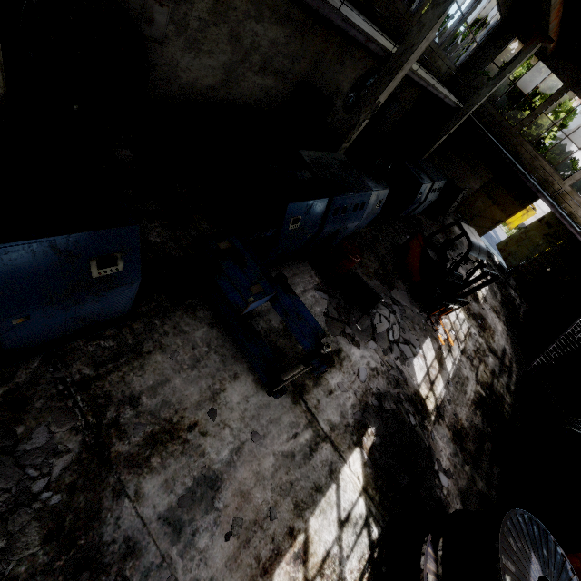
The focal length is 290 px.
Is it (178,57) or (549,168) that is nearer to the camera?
(178,57)

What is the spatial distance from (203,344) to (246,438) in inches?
65.2

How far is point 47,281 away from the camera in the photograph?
297cm

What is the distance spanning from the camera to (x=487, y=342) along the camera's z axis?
11.4 metres

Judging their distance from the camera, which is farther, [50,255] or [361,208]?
[361,208]

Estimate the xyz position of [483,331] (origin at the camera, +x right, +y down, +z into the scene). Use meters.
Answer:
(7.82, 1.68, 11.78)

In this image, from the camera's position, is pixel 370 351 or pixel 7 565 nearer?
pixel 7 565

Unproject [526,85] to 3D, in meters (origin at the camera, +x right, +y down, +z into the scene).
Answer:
(14.87, -12.87, 18.27)

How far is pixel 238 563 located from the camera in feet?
12.1

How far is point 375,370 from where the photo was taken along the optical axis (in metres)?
6.98

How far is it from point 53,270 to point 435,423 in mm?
8122

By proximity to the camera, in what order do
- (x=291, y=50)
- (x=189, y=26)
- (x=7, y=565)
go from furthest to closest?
(x=291, y=50) > (x=189, y=26) > (x=7, y=565)

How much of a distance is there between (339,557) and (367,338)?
435 cm

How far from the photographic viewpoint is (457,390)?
27.8 ft

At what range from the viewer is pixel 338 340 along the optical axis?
682 centimetres

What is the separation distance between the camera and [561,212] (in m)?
14.9

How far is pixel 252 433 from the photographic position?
4.60 meters

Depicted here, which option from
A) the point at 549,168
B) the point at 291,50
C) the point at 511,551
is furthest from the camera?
the point at 549,168

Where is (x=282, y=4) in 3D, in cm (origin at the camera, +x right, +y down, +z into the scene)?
(-21, -764, 775)

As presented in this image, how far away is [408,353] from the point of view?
8.12m

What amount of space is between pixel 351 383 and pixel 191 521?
12.6 feet

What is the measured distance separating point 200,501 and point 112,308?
2826mm

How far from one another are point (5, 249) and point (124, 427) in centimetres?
248
